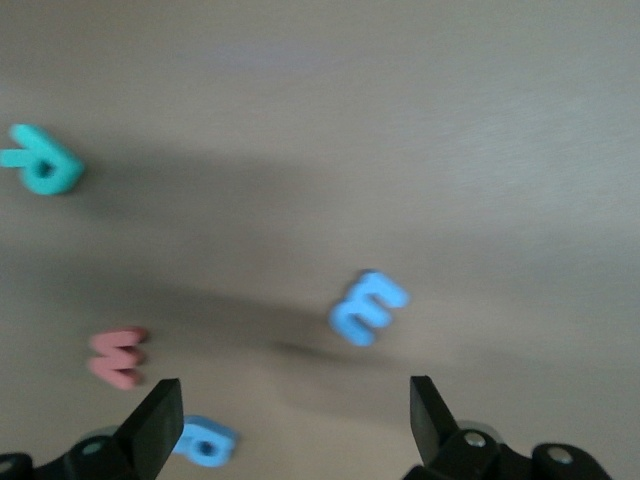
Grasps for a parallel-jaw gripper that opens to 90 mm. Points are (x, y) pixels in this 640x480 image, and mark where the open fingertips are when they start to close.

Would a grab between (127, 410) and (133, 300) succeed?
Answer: Yes

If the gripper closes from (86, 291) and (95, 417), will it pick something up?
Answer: No

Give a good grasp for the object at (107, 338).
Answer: [[79, 347], [158, 362]]

